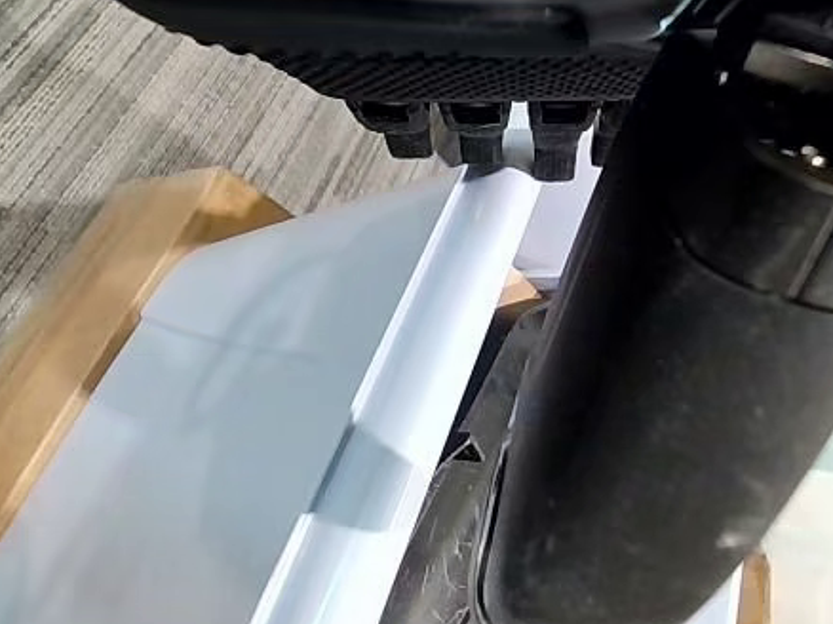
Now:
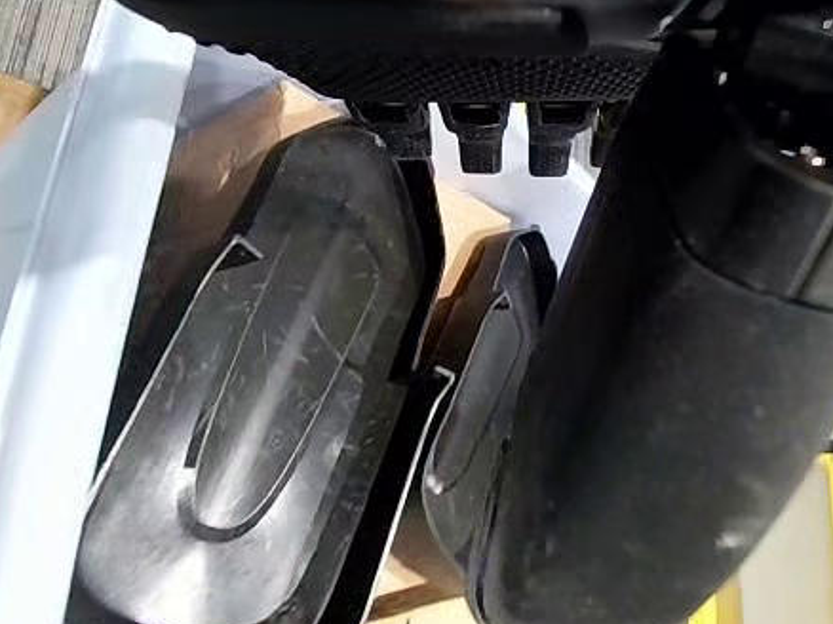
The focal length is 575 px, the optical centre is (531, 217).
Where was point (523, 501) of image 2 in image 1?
on the gripper
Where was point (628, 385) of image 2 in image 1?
on the gripper
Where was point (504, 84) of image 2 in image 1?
on the gripper
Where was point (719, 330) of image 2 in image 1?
on the gripper
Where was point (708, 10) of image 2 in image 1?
on the gripper
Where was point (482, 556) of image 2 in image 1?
on the gripper
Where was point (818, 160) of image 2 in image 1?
on the gripper
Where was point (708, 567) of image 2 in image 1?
on the gripper
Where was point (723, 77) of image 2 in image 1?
on the gripper
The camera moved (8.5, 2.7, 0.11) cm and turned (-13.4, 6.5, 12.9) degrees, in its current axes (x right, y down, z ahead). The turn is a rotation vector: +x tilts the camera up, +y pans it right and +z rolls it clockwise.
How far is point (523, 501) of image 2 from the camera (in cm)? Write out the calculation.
Same point in image 1: it moves with the camera, so can't triangulate
Depth by eye ≈ 8.6 cm
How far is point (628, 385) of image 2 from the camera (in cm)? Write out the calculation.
Same point in image 1: it moves with the camera, so can't triangulate
Depth by eye ≈ 7.1 cm
